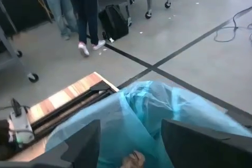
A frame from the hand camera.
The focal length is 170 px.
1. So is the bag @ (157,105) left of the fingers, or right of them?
Right.
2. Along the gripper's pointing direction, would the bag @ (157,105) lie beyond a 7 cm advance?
Yes.
